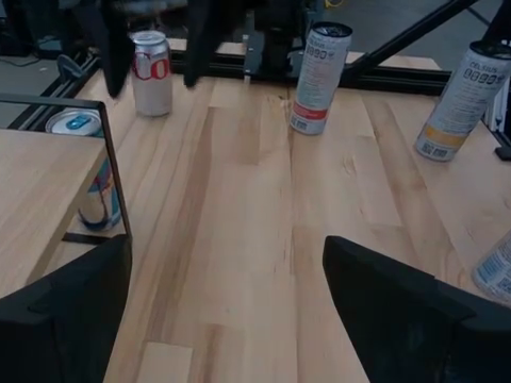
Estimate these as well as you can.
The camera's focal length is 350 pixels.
Is the blue-topped can seen at (x=73, y=121) right of the gripper or left of it? Answer: left
Is the blue-topped can seen at (x=73, y=121) still farther away than 19 cm along the line the tool tip is pointing? Answer: yes
